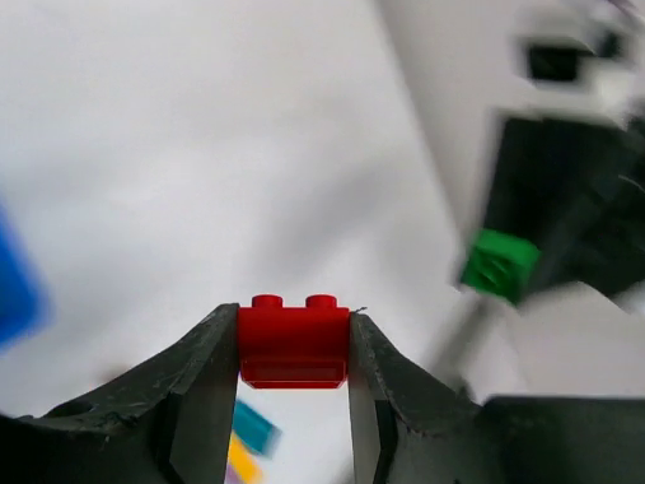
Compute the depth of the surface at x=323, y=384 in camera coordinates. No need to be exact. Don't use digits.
Fifteen centimetres
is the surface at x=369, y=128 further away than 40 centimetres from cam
Yes
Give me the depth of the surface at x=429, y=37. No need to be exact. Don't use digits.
Eighty-three centimetres
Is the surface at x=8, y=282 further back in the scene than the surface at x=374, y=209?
No
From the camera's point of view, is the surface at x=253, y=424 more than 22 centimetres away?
Yes
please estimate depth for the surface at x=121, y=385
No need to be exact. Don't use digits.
Nine centimetres
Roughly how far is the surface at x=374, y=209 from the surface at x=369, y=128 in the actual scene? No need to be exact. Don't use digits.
Twelve centimetres
